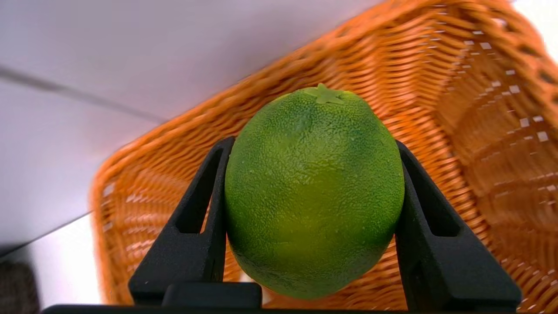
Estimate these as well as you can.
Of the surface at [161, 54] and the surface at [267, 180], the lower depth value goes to the surface at [267, 180].
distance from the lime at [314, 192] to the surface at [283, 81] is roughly 4.4 inches
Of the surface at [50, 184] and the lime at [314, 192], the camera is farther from the surface at [50, 184].
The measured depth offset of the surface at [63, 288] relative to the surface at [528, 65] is 8.7 inches.
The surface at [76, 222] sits 13.9 inches from the camera.
